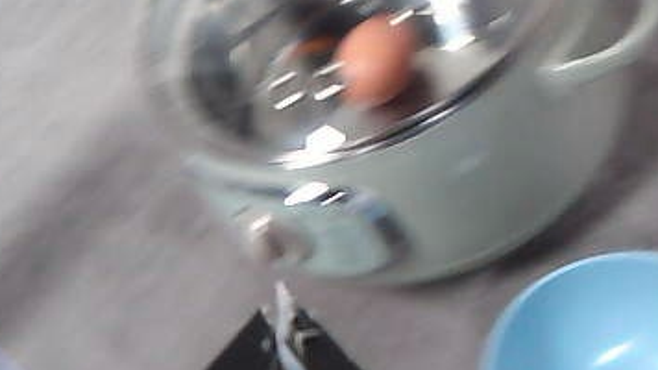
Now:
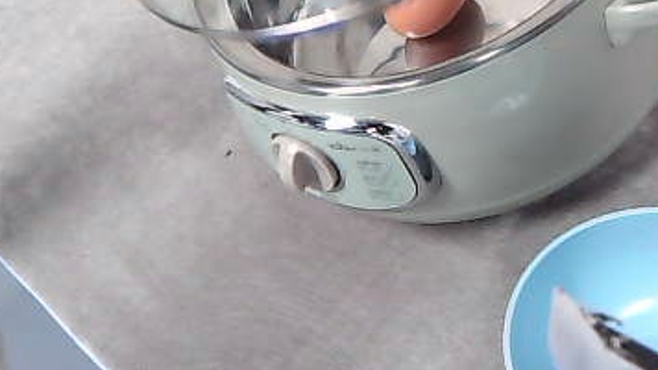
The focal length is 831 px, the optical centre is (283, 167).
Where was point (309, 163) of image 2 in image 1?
[279, 235]
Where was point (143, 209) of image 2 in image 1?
[123, 296]
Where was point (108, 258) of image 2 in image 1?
[90, 347]
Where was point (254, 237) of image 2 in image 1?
[233, 314]
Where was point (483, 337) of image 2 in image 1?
out of view
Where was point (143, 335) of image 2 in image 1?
out of view
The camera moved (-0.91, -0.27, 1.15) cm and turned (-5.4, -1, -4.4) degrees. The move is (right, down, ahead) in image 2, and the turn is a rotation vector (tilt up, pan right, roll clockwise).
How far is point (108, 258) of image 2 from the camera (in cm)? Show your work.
Match in image 1: (90, 347)
Lens distortion: small
Without the rotation = (90, 347) rotated by (5.4, 1, 4.4) degrees = (98, 252)
Disparity in x = 98 - 108 = -10 px
Pixels from centre = 98 - 283 = -185 px
Depth = (focal length * move right - pixels from centre * move ahead) / disparity = (831 * (-0.91) - (-185) * 1.15) / (-10) = (-756.21 - (-212.75)) / (-10) = -543.46 / (-10) = 54.3 cm
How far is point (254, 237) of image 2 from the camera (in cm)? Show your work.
Match in image 1: (233, 314)
Lens distortion: small
Without the rotation = (233, 314) rotated by (5.4, 1, 4.4) degrees = (240, 231)
Disparity in x = 240 - 254 = -14 px
Pixels from centre = 240 - 283 = -43 px
Depth = (focal length * move right - pixels from centre * move ahead) / disparity = (831 * (-0.91) - (-43) * 1.15) / (-14) = (-756.21 - (-49.45)) / (-14) = -706.76 / (-14) = 50.5 cm
